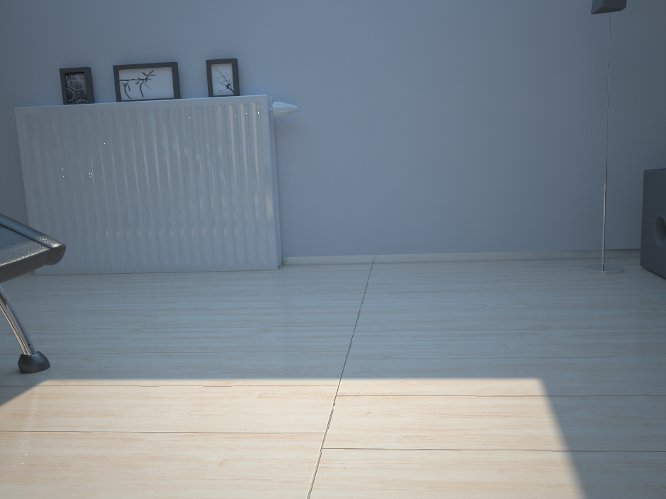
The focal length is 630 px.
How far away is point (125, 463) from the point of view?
1130 millimetres

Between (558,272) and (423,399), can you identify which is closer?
(423,399)

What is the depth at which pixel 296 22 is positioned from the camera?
2860mm

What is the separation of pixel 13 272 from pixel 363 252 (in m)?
1.85

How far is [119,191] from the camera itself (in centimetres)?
295

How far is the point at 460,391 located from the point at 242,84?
202 cm

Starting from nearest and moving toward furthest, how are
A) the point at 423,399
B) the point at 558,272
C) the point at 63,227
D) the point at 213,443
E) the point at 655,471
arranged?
the point at 655,471
the point at 213,443
the point at 423,399
the point at 558,272
the point at 63,227

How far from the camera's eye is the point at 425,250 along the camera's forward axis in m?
2.96

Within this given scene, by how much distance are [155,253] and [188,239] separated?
0.58 feet

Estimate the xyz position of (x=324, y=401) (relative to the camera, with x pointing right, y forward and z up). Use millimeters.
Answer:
(-18, 1368, -333)

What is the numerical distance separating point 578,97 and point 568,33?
280mm

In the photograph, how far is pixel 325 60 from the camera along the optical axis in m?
2.87

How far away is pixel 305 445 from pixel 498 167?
2019 millimetres

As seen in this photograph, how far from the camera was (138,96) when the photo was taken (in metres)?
2.95

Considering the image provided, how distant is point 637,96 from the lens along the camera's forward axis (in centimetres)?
275

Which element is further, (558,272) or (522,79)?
(522,79)

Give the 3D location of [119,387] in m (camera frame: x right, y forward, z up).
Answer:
(-0.51, 1.51, -0.33)

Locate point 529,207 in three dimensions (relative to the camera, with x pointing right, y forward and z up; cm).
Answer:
(91, 287, 19)

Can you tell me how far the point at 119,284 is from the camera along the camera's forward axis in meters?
2.75

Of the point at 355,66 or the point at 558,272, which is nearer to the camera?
the point at 558,272

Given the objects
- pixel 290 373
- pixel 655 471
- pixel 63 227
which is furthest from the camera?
pixel 63 227

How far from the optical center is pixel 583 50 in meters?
2.74

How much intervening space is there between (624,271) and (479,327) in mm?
1045
